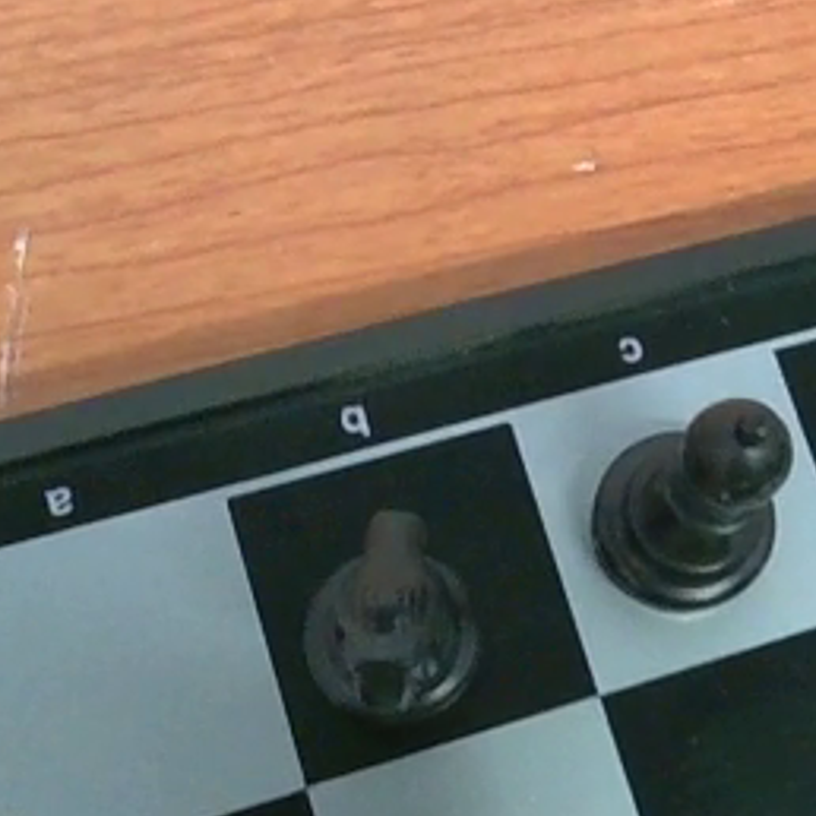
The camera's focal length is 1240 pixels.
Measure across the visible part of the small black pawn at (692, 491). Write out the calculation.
Real size ≈ 1.8 cm
Opposite edges: (664, 434), (741, 590)
Apparent size = √((741 − 664)² + (590 − 434)²) = 174 px
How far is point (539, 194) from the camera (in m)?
0.161
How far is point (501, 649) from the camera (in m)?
0.131
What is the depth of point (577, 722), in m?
0.130
